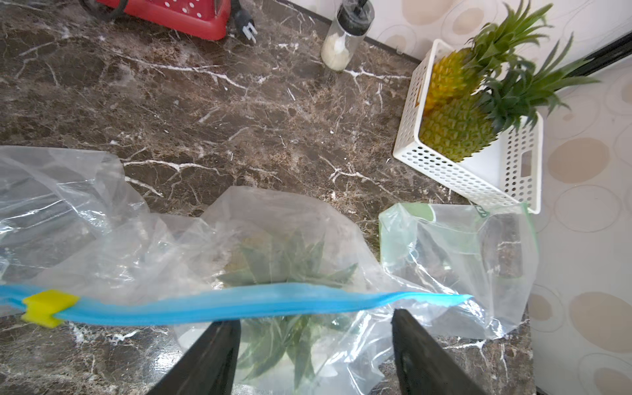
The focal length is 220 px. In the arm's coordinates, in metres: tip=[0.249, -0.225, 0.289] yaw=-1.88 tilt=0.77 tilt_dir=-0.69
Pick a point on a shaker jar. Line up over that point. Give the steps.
Shaker jar: pixel (352, 22)
Going straight down, the gripper lands at: (300, 311)
Gap right in the picture ~ 0.129 m
Gap up in the picture ~ 0.384 m
Picture right, in the arm's axes = (cos(yaw), sin(yaw)) = (cos(-1.88), sin(-1.88)) = (-0.304, -0.953)
Picture up, in the arm's axes = (-sin(yaw), cos(yaw)) = (0.953, -0.304)
Move = gap right * picture right + gap up * picture up = 0.129 * (-0.304, -0.953) + 0.384 * (0.953, -0.304) = (0.327, -0.240) m
Target = tip + move = (0.249, -0.225) + (0.327, -0.240) = (0.576, -0.465) m
Length of the move = sqrt(0.327**2 + (-0.240)**2) = 0.406 m
Lined up before moving (within 0.02 m)? 0.406 >= 0.02, so no
